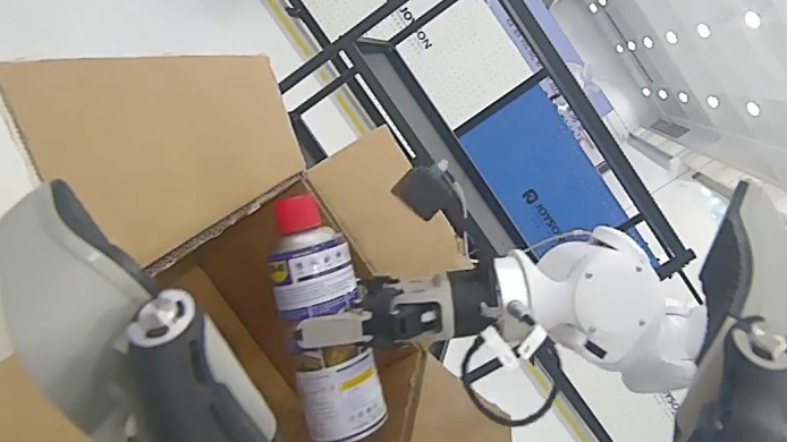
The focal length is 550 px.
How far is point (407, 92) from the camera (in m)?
1.313
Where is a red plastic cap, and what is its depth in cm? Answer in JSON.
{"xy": [298, 214], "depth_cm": 40.6}
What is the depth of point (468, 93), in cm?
323.6
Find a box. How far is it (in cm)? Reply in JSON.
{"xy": [177, 152], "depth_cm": 34.0}
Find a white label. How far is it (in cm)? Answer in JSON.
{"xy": [344, 401], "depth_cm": 39.5}
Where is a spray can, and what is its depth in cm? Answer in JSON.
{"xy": [313, 277], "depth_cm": 39.9}
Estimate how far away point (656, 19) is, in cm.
654.4
